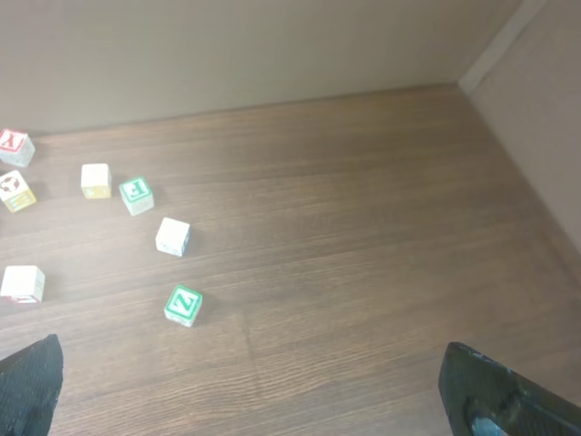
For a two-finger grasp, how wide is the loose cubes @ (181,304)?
34 millimeters
